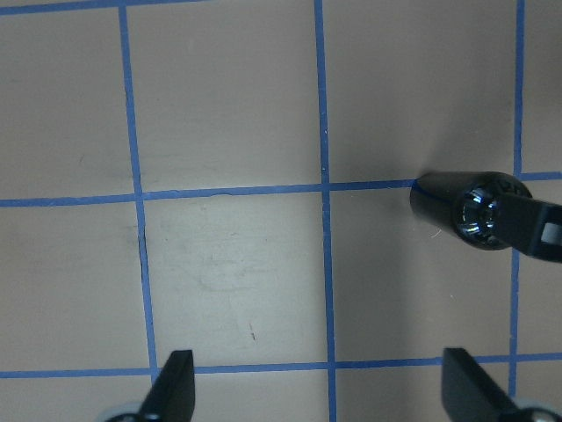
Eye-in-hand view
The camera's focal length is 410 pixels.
Judging by eye, the surface at (467, 44) is 50 centimeters from the camera.
The depth of the surface at (340, 203) is 52 centimeters.
In this image, the depth of the surface at (540, 275) is roughly 52 centimeters.
